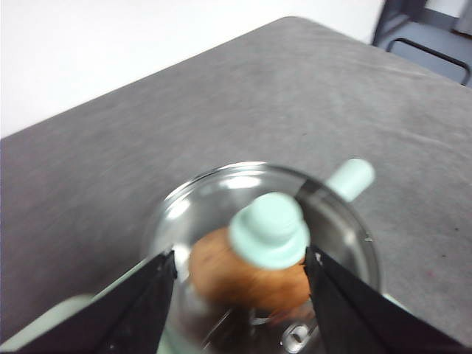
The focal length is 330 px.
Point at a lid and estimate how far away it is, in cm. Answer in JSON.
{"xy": [269, 234], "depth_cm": 19.4}
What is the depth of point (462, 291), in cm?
37.7
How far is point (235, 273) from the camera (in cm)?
21.9
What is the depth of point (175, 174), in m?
0.452
